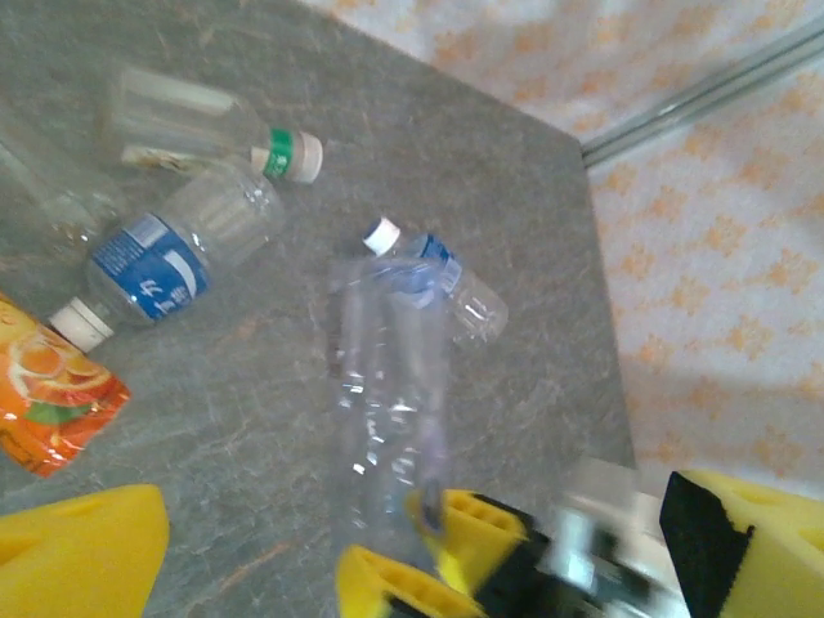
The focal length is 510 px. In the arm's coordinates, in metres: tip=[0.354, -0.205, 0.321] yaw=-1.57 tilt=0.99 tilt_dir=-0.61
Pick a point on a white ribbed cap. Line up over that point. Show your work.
White ribbed cap: pixel (384, 232)
Spot straight below the gripper: (99, 479)
Error right in the picture: about 0.185 m
Error up in the picture: about 0.208 m
Picture right, in the arm's axes = (cos(yaw), sin(yaw)) = (cos(-1.57), sin(-1.57)) = (0.001, -1.000)
Picture up, in the arm's axes = (-sin(yaw), cos(yaw)) = (1.000, 0.001)
Move = error right * picture right + error up * picture up = 0.185 * (0.001, -1.000) + 0.208 * (1.000, 0.001) = (0.208, -0.185) m
Target = tip + move = (0.354, -0.205) + (0.208, -0.185) = (0.562, -0.390) m
Length of the move = sqrt(0.208^2 + (-0.185)^2) = 0.278 m
Lined up before moving (within 0.02 m)? 0.278 >= 0.02, so no
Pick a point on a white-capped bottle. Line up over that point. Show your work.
White-capped bottle: pixel (479, 309)
Spot straight below the gripper: (99, 479)
Error right in the picture: about 0.282 m
Error up in the picture: about 0.149 m
Picture right, in the arm's axes = (cos(yaw), sin(yaw)) = (cos(-1.57), sin(-1.57)) = (0.001, -1.000)
Picture up, in the arm's axes = (-sin(yaw), cos(yaw)) = (1.000, 0.001)
Move = error right * picture right + error up * picture up = 0.282 * (0.001, -1.000) + 0.149 * (1.000, 0.001) = (0.149, -0.282) m
Target = tip + move = (0.354, -0.205) + (0.149, -0.282) = (0.503, -0.487) m
Length of the move = sqrt(0.149^2 + (-0.282)^2) = 0.319 m
Lined up before moving (within 0.02 m)? 0.319 >= 0.02, so no
